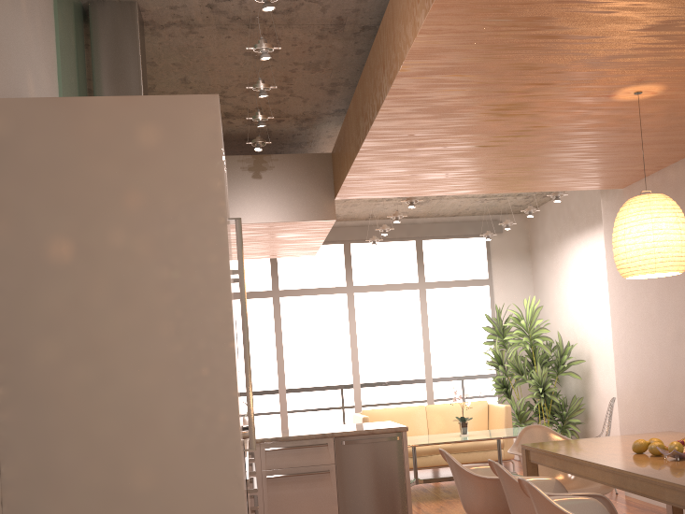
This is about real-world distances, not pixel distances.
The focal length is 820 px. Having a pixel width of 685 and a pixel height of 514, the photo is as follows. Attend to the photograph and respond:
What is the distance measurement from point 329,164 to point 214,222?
14.7ft

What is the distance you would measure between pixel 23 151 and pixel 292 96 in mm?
3779

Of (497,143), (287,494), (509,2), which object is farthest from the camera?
(287,494)

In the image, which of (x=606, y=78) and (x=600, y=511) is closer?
(x=600, y=511)

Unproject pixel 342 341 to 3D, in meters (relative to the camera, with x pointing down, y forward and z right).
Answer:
(1.16, 11.30, 0.00)

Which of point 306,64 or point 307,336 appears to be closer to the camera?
point 306,64

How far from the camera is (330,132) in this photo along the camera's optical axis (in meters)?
7.22

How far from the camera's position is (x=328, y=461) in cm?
602

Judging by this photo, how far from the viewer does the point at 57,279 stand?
258 cm

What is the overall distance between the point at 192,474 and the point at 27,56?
179 centimetres

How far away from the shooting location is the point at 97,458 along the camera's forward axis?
8.27 ft

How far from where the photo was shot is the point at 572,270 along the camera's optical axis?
1031cm

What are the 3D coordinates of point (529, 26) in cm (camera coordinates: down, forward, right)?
(-99, 366, 81)

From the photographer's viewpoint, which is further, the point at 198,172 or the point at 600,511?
the point at 600,511

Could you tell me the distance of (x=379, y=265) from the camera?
11503 millimetres

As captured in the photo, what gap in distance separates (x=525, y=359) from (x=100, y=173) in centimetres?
817

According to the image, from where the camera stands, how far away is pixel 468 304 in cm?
1157

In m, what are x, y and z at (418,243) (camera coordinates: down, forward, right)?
(-0.19, 11.61, 1.06)

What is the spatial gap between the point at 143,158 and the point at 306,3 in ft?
7.77

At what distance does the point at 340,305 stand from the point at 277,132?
4599 millimetres

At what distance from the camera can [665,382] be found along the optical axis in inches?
262

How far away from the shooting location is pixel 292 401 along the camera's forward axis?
11.1 m

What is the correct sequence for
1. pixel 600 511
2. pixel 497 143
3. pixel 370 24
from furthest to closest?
pixel 497 143 → pixel 370 24 → pixel 600 511
